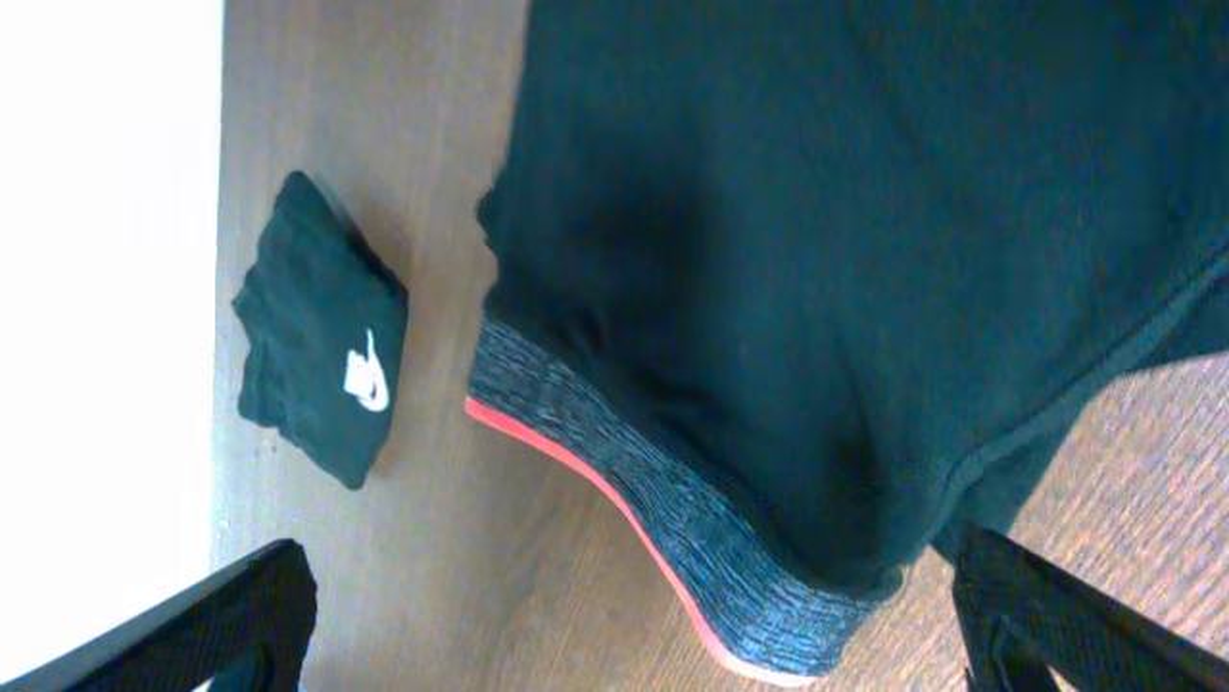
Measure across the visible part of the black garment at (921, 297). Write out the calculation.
Actual span ≈ 20.9 cm
Edge pixels: (490, 296), (1198, 299)
Apparent span = √((1198 − 490)² + (299 − 296)²) = 708 px
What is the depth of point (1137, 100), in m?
0.126
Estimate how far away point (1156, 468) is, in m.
0.148
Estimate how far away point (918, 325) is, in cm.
15.7
